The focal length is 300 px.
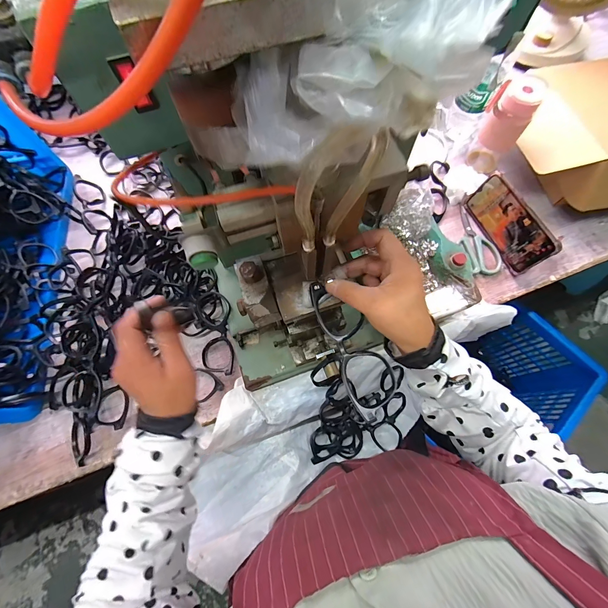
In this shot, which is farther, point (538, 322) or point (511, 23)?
point (538, 322)

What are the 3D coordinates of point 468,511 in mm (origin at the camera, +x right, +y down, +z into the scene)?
(130, 165, 234)

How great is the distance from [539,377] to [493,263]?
2.432 feet

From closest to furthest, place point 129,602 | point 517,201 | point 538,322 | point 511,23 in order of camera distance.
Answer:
point 511,23 → point 129,602 → point 517,201 → point 538,322

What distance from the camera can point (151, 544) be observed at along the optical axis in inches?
10.27

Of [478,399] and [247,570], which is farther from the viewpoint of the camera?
[478,399]

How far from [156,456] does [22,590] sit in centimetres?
133.2

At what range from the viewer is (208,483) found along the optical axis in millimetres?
494

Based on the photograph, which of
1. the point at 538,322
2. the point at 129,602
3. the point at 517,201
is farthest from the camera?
the point at 538,322

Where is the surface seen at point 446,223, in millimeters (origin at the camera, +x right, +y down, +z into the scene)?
(270, -150, 560)

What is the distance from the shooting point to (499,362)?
1114 mm

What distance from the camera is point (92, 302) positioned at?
452mm

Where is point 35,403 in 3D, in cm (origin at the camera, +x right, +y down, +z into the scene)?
(-39.0, 14.5, 43.7)

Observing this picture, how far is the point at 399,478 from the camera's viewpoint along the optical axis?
0.918 ft

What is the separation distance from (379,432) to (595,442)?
1141 millimetres

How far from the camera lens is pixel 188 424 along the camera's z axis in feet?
0.94

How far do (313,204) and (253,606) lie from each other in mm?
289

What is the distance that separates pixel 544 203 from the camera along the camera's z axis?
571 mm

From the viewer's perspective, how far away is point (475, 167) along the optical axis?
602 millimetres

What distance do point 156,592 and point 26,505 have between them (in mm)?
1255

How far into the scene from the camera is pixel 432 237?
466 millimetres

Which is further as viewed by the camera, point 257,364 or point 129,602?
point 257,364

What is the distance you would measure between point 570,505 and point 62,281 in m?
0.69
